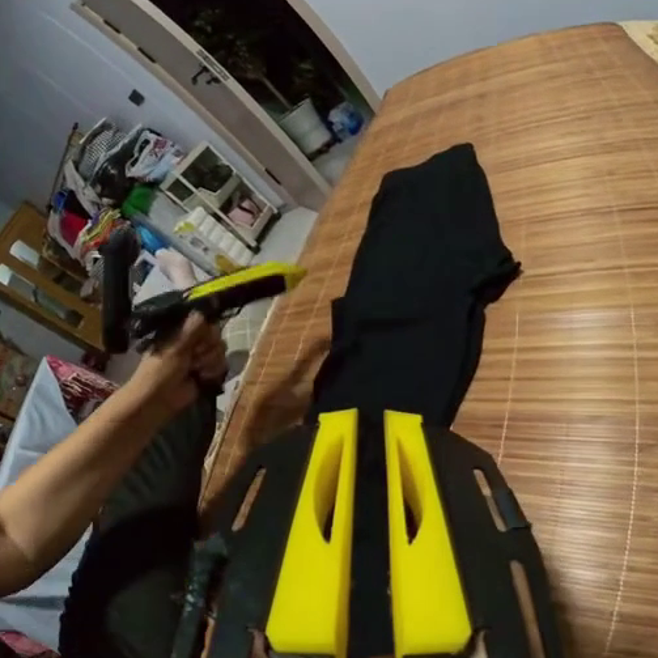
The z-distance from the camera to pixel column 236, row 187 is 412 centimetres.
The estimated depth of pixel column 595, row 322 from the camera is 50 centimetres.
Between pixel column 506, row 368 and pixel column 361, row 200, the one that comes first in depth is pixel column 506, row 368.
